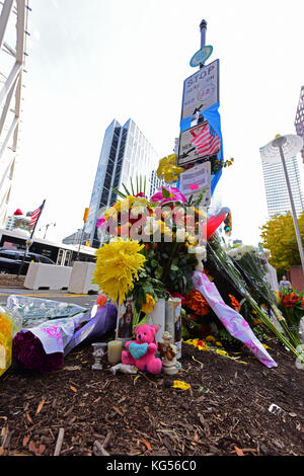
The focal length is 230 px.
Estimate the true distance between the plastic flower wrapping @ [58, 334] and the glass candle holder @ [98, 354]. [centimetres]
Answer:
15.3 centimeters.
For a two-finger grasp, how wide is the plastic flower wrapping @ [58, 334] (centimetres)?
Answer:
21.5 centimeters.
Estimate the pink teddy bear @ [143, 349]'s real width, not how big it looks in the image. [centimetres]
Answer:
10.7 centimeters.
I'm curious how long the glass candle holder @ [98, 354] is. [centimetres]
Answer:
8.9 centimeters.
